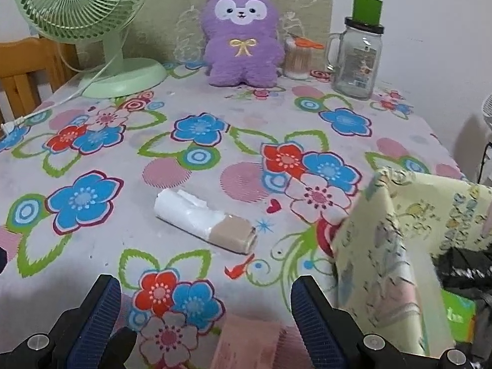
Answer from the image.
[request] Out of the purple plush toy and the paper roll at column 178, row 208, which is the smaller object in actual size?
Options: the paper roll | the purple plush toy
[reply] the paper roll
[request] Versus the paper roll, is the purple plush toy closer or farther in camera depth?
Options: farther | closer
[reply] farther
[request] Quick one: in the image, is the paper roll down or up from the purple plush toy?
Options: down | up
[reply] down
